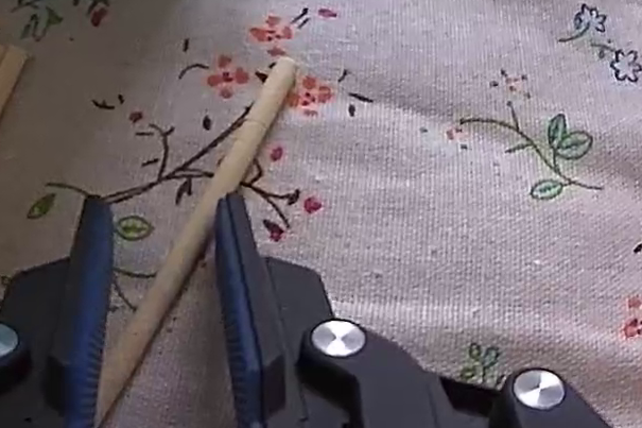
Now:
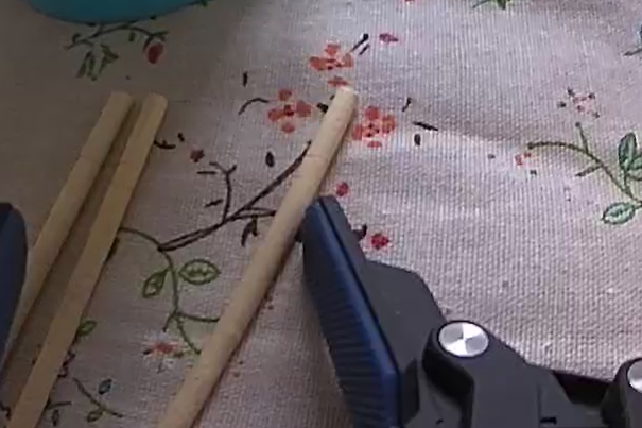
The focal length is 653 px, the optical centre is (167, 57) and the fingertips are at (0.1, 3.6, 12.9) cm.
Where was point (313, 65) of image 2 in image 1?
[253, 34]
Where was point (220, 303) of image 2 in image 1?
[155, 259]
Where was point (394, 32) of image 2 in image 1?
[333, 7]
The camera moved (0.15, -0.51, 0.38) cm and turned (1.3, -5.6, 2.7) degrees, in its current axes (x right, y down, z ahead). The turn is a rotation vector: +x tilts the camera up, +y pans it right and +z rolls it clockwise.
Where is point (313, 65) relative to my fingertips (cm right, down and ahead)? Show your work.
Same point in image 1: (253, 34)
Lens distortion: small
With the camera's turn undone = (253, 34) rotated by (-1.3, 5.6, -2.7) degrees = (318, 43)
Disparity in y = 43 - 65 = -22 px
Pixels from centre = 43 - 57 = -14 px
Depth = (focal length × move down - pixels from centre × move ahead) / disparity = (653 × (-0.51) - (-14) × 0.38) / (-22) = (-333.03 - (-5.32)) / (-22) = -327.71 / (-22) = 14.9 cm
Right of the camera = (x - centre x) × depth / focal length = (313 - 167) × 14.9 / 653 = 3.3 cm
Down from the camera = (y - centre y) × depth / focal length = (65 - 57) × 14.9 / 653 = 0.2 cm
Offset = (right, down, depth) - fingertips = (3.3, 0.2, 14.9) - (0.1, 3.6, 12.9) = (3.2, -3.4, 2.0) cm
Is that point where the fingertips would close? no
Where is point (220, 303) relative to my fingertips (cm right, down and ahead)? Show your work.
Same point in image 1: (155, 259)
Lens distortion: too large to triangulate
Depth by eye ≈ 12.2 cm
Right of the camera ≈ 1.0 cm
Down from the camera ≈ 4.9 cm
Offset = (right, down, depth) - fingertips = (1.0, 4.9, 12.2) - (0.1, 3.6, 12.9) = (0.9, 1.3, -0.7) cm
Is that point where the fingertips would close? yes
